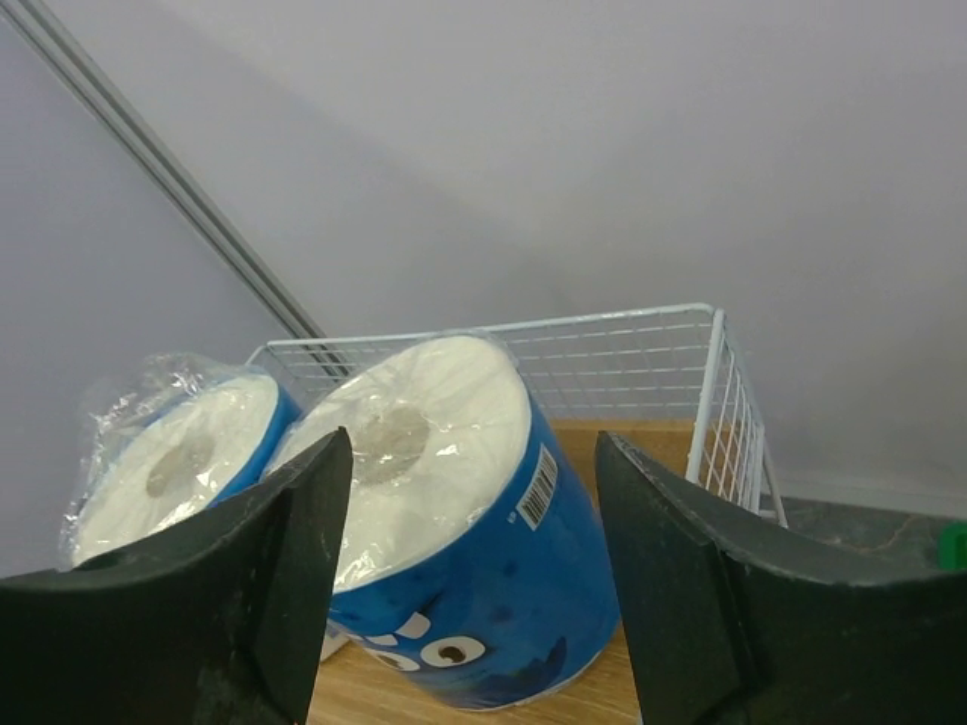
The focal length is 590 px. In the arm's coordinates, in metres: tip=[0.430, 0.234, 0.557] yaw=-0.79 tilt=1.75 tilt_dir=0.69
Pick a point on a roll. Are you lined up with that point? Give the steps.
Roll: pixel (475, 585)
Going straight down, the gripper lands at: (516, 506)
Gap right in the image ≈ -0.023 m
Gap up in the image ≈ -0.007 m
Image right, in the arm's axes = (cos(yaw), sin(yaw)) = (cos(-0.79), sin(-0.79)) = (0.704, -0.710)
Image up, in the arm's axes = (-sin(yaw), cos(yaw)) = (0.710, 0.704)
Move = gap right * image right + gap up * image up = -0.023 * (0.704, -0.710) + (-0.007) * (0.710, 0.704) = (-0.021, 0.011) m
Target = tip + move = (0.430, 0.234) + (-0.021, 0.011) = (0.409, 0.245) m
Distance to move = sqrt((-0.021)^2 + 0.011^2) = 0.024 m
Lined up (within 0.02 m)? 0.024 >= 0.02, so no
